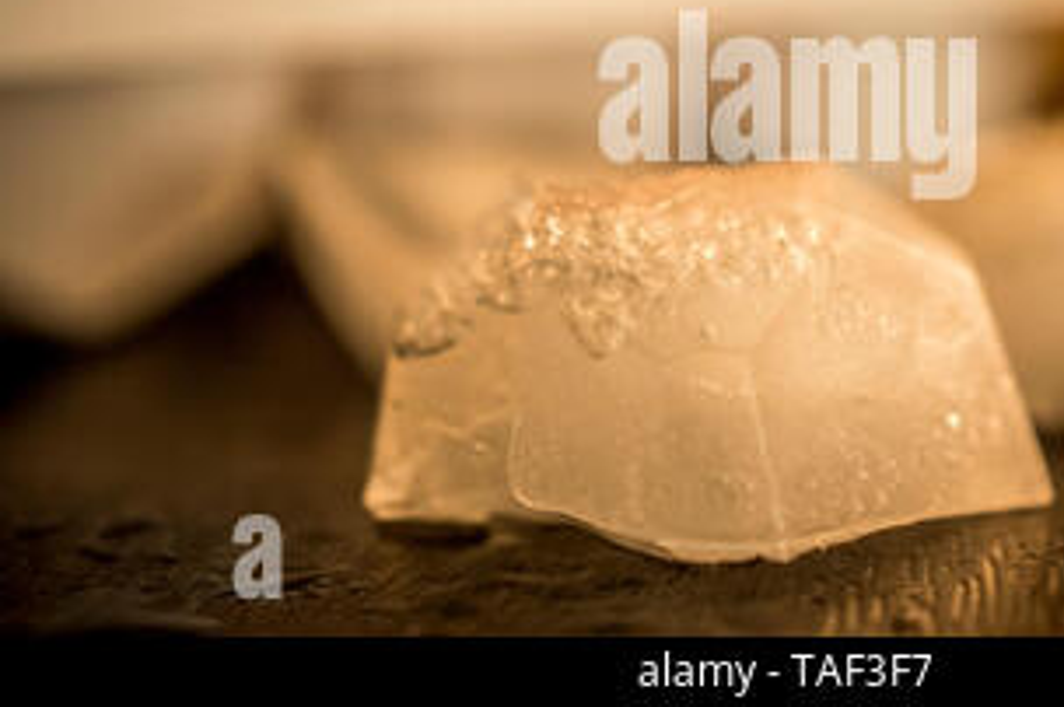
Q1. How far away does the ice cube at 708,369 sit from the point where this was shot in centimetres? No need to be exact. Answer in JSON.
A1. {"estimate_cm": 15}

